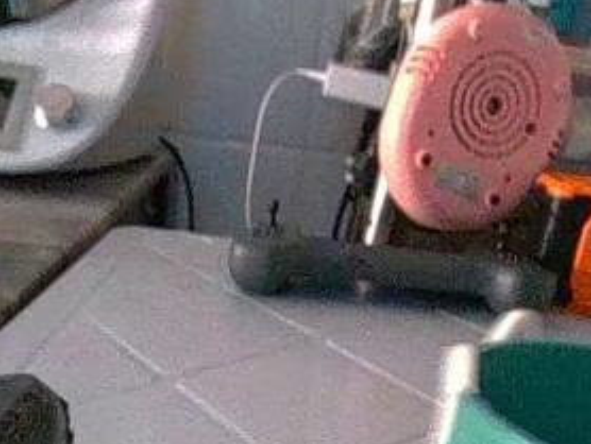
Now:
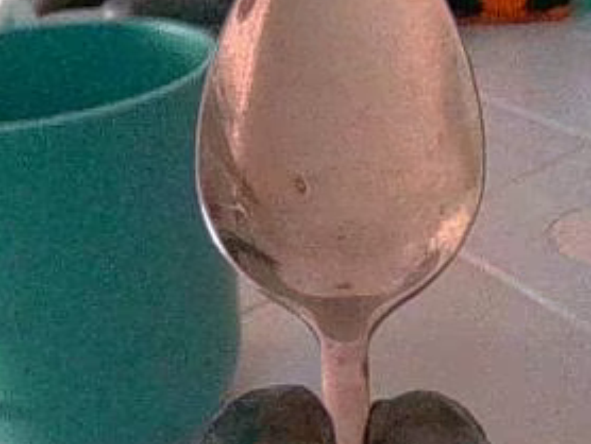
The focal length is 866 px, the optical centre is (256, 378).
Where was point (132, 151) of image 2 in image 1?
out of view
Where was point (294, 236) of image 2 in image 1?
out of view
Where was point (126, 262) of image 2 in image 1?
out of view
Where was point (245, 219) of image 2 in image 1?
out of view
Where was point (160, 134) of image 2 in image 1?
out of view
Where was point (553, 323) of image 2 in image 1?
out of view
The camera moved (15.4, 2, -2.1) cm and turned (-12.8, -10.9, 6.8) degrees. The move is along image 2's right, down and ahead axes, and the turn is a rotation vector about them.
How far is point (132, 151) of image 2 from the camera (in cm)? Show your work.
In image 1: out of view, so can't triangulate
Depth by eye ≈ 15.7 cm
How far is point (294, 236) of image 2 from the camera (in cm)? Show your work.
In image 1: out of view, so can't triangulate
Depth by eye ≈ 12.3 cm
